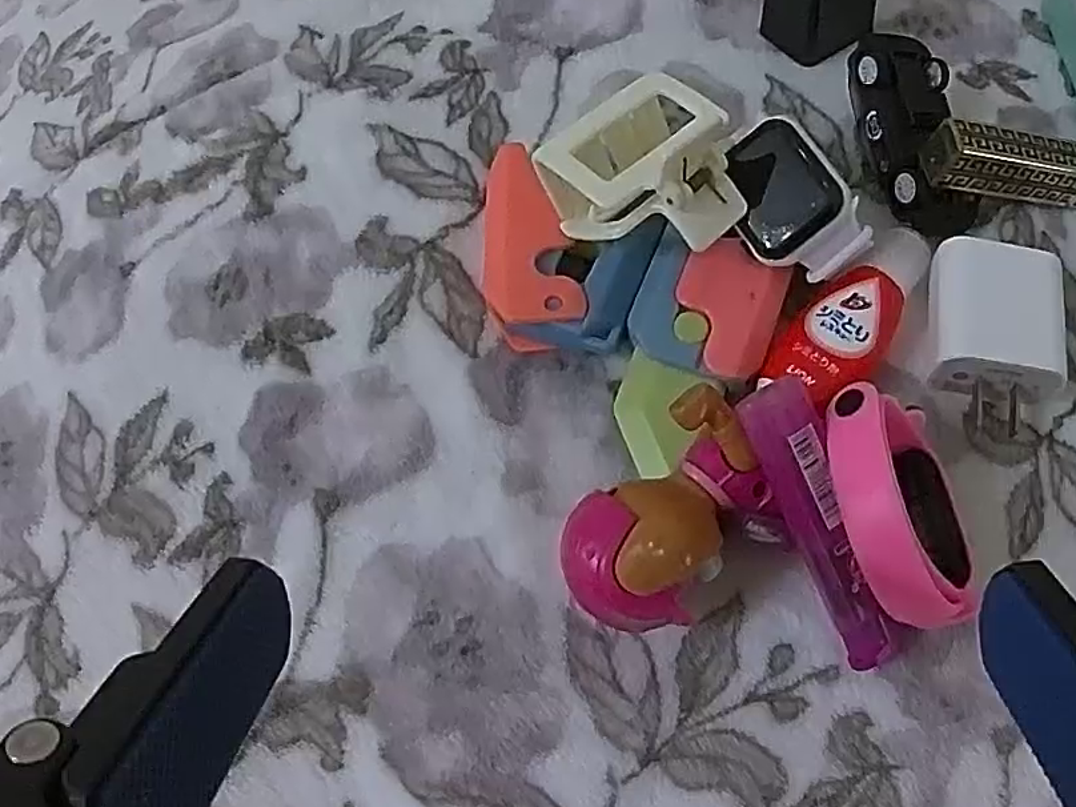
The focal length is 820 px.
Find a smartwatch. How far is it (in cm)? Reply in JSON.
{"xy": [801, 208], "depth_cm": 23.0}
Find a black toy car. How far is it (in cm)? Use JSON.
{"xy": [896, 81], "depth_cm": 25.9}
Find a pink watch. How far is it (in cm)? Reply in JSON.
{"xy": [903, 526], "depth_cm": 18.1}
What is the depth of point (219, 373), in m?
0.259
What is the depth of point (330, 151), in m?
0.303
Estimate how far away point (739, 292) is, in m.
0.239
